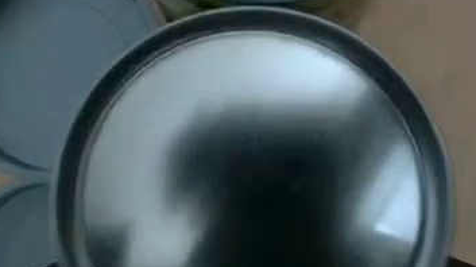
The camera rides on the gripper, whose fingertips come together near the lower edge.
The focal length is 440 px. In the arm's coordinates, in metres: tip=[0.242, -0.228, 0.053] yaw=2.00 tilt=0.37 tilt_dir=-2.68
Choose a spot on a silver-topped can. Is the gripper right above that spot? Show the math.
Silver-topped can: pixel (254, 196)
Going straight down, the gripper lands at: (263, 262)
Offset right in the image ≈ -0.004 m
Offset up in the image ≈ 0.017 m
Image right, in the arm's axes = (cos(yaw), sin(yaw)) = (cos(2.00), sin(2.00)) = (-0.416, 0.909)
Image up, in the arm's axes = (-sin(yaw), cos(yaw)) = (-0.909, -0.416)
Move = offset right * image right + offset up * image up = -0.004 * (-0.416, 0.909) + 0.017 * (-0.909, -0.416) = (-0.014, -0.011) m
Target = tip + move = (0.242, -0.228) + (-0.014, -0.011) = (0.228, -0.239) m
Length of the move = sqrt((-0.014)^2 + (-0.011)^2) = 0.018 m
Lined up (within 0.02 m)? 0.018 < 0.02, so yes
